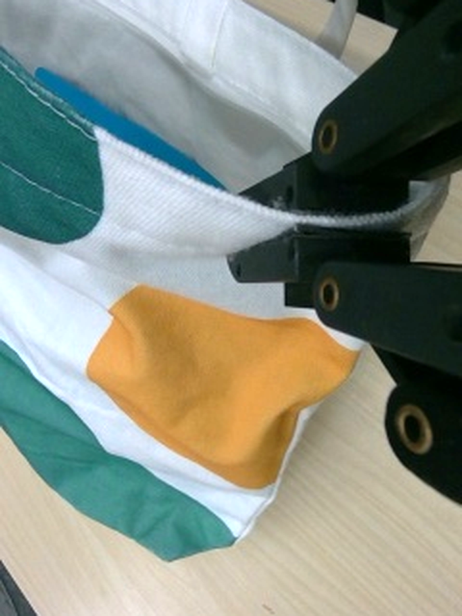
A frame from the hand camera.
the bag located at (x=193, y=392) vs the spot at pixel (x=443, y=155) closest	The spot at pixel (x=443, y=155)
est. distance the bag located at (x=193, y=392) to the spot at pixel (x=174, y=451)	6 cm
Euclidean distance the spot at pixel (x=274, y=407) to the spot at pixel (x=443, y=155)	20 cm
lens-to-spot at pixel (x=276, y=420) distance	25 cm
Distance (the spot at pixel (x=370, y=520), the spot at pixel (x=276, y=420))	12 cm
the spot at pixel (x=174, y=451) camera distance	29 cm
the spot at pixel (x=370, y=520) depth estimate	29 cm
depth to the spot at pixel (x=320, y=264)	8 cm
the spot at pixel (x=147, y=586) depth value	37 cm
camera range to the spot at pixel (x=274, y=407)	24 cm
